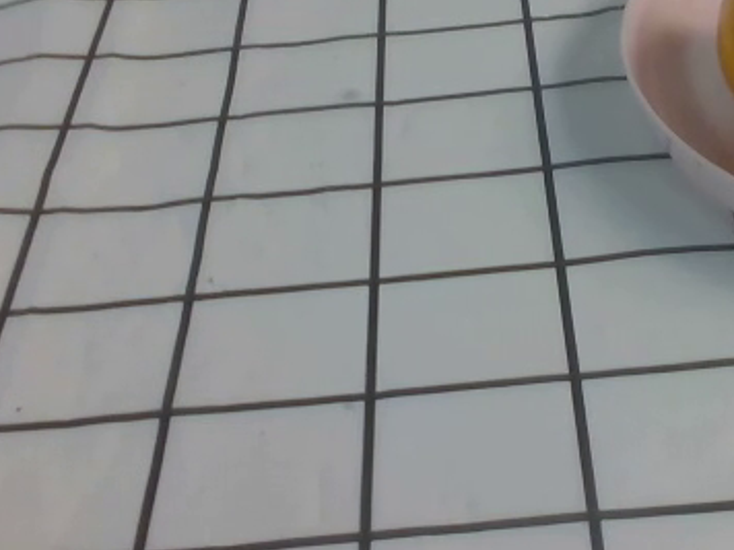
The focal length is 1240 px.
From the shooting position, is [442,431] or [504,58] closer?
[442,431]

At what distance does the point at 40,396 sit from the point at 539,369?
0.404ft

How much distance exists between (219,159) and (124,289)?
0.057 metres

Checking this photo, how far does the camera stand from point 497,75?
15.16 inches

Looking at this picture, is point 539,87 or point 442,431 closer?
point 442,431

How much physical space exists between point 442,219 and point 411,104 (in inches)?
2.25

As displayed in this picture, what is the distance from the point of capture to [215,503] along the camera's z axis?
11.08 inches

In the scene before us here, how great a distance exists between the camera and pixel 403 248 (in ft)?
1.092

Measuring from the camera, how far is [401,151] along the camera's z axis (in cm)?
36.5

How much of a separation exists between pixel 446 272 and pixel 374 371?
37 millimetres

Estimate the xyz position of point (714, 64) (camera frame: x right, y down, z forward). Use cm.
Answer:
(10.4, -6.3, 36.5)

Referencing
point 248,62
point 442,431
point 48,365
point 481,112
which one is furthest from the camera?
point 248,62

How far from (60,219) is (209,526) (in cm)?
12.8

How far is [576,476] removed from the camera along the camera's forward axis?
0.268 meters

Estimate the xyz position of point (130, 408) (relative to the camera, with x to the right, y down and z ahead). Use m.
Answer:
(-0.057, 0.032, 0.308)

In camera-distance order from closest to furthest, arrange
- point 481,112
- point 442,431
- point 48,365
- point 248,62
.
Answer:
point 442,431
point 48,365
point 481,112
point 248,62

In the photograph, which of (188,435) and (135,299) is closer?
(188,435)

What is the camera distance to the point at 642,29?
365 millimetres

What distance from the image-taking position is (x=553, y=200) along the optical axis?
1.105ft

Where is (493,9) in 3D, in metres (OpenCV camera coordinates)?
(0.042, -0.089, 0.414)

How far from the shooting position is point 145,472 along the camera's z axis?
0.292 metres

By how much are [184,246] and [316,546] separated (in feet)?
0.369

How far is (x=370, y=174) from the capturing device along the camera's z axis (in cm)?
36.0
